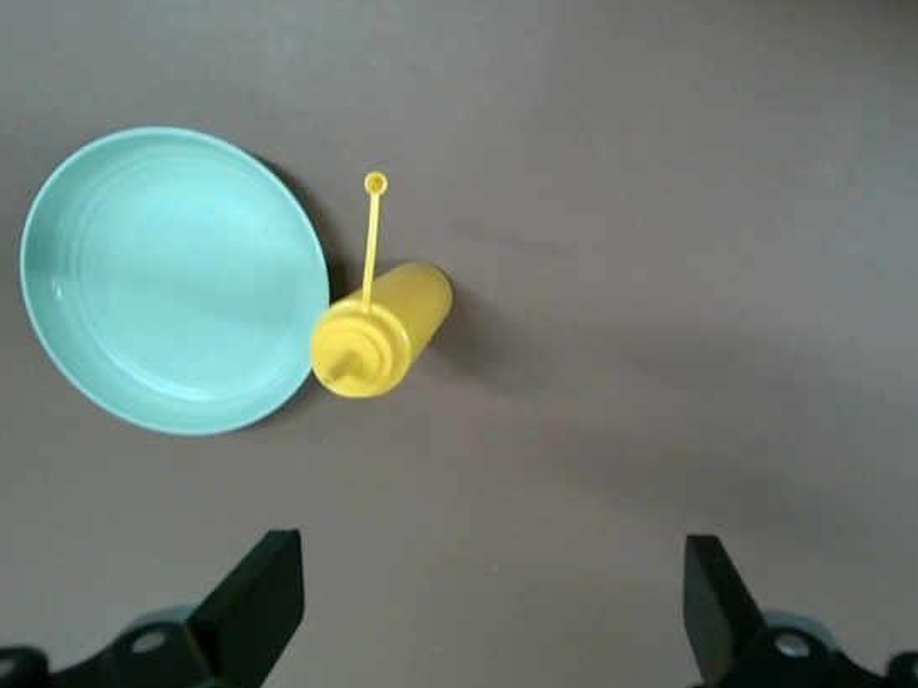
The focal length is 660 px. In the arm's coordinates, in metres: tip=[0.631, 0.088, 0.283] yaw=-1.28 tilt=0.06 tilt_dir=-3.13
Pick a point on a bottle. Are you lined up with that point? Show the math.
Bottle: at (383, 329)
Going straight down, the gripper lands at: (529, 327)
Offset right in the image ≈ -0.061 m
Offset up in the image ≈ 0.029 m
Image right, in the arm's axes = (cos(yaw), sin(yaw)) = (cos(-1.28), sin(-1.28)) = (0.287, -0.958)
Image up, in the arm's axes = (-sin(yaw), cos(yaw)) = (0.958, 0.287)
Move = offset right * image right + offset up * image up = -0.061 * (0.287, -0.958) + 0.029 * (0.958, 0.287) = (0.010, 0.067) m
Target = tip + move = (0.631, 0.088) + (0.010, 0.067) = (0.641, 0.155) m
Length of the move = sqrt(0.010^2 + 0.067^2) = 0.068 m
Lined up (within 0.02 m)? 0.068 >= 0.02, so no
